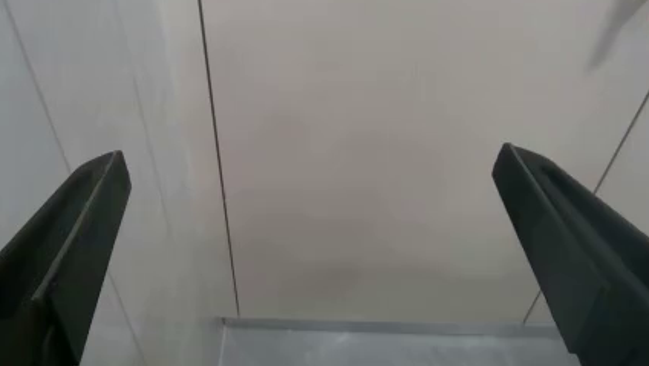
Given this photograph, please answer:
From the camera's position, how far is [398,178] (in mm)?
517

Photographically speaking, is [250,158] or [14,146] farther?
[250,158]

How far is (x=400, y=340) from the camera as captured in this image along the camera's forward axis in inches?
31.37

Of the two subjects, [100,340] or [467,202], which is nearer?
[100,340]

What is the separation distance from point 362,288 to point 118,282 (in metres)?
0.396

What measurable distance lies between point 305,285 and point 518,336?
1.285 ft

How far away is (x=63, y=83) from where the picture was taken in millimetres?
218

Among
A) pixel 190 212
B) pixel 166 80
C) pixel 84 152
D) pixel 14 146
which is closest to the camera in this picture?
pixel 14 146

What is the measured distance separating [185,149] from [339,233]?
198 millimetres

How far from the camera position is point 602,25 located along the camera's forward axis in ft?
1.358

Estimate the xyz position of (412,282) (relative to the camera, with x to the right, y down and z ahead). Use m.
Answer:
(0.109, 0.126, 0.645)

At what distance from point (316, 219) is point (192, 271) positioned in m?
0.147

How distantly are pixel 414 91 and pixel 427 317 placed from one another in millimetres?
380

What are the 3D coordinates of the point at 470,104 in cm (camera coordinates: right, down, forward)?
(12.9, -7.0, 45.9)

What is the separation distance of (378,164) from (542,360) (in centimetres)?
49.9

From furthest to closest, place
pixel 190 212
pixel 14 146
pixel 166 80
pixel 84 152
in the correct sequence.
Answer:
pixel 190 212 > pixel 166 80 > pixel 84 152 > pixel 14 146

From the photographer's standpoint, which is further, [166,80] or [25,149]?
[166,80]

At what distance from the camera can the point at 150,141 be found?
364mm

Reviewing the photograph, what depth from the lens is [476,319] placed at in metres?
0.716

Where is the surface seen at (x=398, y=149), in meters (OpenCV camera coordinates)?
(0.070, -0.033, 0.491)

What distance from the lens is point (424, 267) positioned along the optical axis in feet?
2.051

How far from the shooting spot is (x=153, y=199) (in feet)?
1.229

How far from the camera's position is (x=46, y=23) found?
20.1cm
